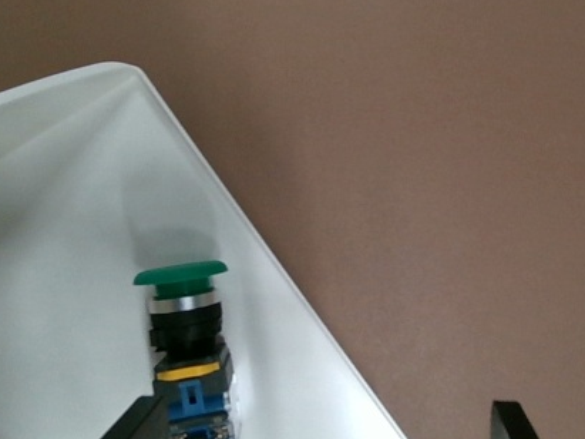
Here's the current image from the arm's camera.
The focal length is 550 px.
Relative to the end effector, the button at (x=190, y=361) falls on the left.
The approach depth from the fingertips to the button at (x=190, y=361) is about 0.058 meters.
